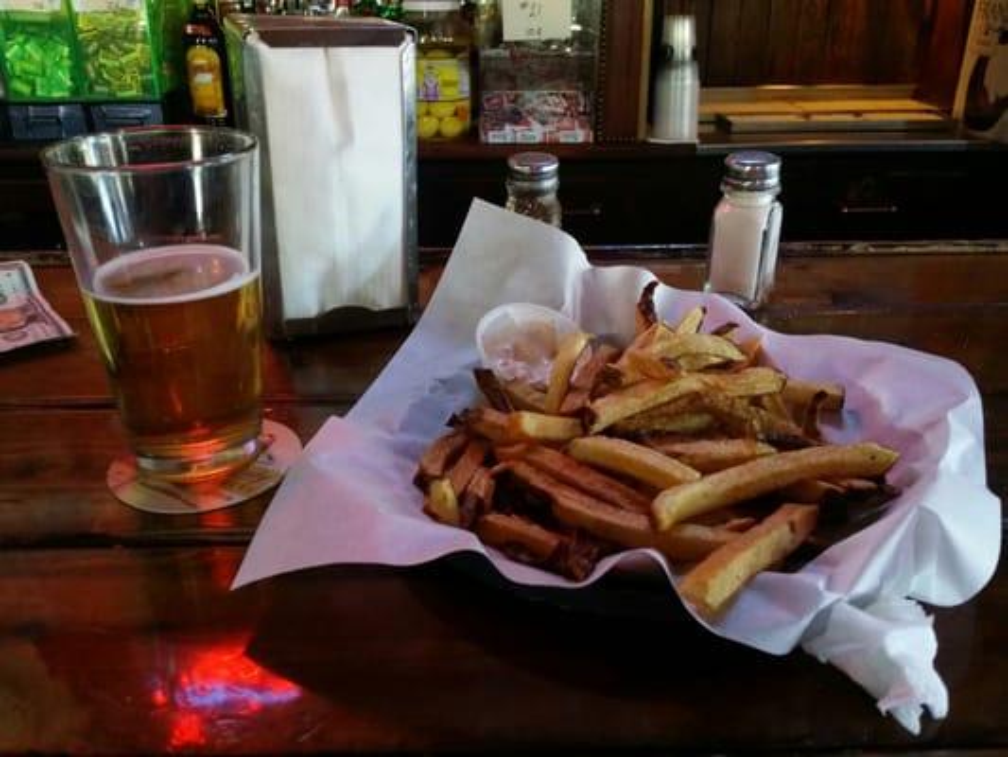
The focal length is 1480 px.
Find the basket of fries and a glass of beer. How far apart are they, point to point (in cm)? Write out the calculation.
Basket of fries: at (651, 451), depth ~ 62.1 cm
Glass of beer: at (171, 286), depth ~ 66.2 cm
Gap in the image plane ~ 22.2 cm
Depth gap = 66.2 - 62.1 = 4.1 cm
Distance = sqrt(gap in the image plane**2 + depth gap**2) = sqrt(22.2**2 + 4.1**2) = 22.6 cm
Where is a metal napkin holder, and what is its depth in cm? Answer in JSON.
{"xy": [256, 127], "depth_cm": 77.2}
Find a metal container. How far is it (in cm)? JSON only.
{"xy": [331, 165], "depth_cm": 79.1}
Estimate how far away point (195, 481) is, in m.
0.675
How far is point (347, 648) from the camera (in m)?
0.575
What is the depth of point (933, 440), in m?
0.653
